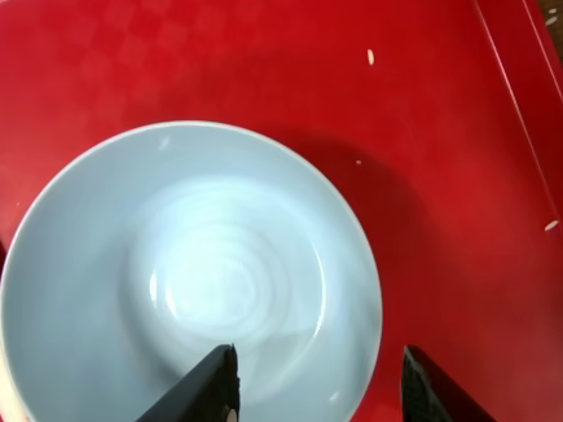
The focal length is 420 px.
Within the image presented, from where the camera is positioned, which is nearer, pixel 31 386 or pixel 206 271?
pixel 31 386

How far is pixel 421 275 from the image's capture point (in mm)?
172

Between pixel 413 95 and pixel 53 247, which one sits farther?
pixel 413 95

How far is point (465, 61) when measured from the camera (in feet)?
0.563

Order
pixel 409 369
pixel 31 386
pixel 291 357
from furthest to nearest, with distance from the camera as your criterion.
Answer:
1. pixel 291 357
2. pixel 31 386
3. pixel 409 369

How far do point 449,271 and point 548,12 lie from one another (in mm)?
119

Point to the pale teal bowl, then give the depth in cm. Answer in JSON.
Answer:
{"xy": [187, 289], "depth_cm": 17.3}

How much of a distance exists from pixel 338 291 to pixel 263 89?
8.9 centimetres

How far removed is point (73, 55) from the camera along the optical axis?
0.610ft

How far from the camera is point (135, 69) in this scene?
18.4cm

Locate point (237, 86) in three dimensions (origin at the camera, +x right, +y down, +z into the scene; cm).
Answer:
(-1.8, -5.2, 18.0)

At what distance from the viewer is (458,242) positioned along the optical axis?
170 mm

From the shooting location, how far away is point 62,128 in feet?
0.610

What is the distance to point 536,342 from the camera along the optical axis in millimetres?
167

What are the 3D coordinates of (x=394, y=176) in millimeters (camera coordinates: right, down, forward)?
(47, -14, 173)

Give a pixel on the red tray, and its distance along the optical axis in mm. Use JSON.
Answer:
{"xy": [463, 166], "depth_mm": 171}

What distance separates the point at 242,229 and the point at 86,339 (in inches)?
2.68

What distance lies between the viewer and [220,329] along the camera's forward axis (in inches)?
6.75

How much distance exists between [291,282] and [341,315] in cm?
2.4
